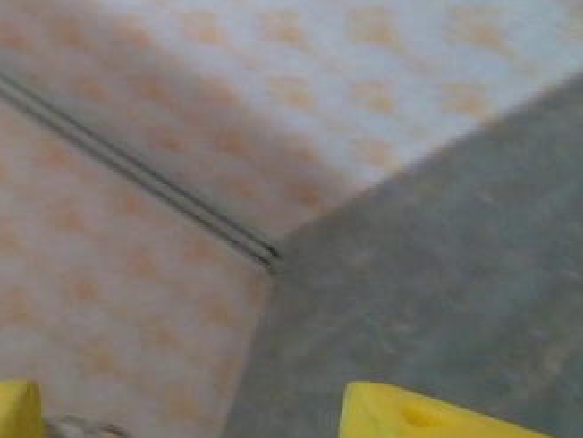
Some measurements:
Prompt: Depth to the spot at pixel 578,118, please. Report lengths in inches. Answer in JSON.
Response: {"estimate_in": 24.5}

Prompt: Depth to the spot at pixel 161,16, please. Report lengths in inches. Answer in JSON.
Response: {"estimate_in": 29.4}

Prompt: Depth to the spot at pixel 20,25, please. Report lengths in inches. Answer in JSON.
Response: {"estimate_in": 32.3}

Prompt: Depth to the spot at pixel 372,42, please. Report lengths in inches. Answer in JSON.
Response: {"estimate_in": 27.5}

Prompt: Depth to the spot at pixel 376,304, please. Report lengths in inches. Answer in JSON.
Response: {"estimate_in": 28.5}

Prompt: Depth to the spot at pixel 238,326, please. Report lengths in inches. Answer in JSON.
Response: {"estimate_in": 39.9}

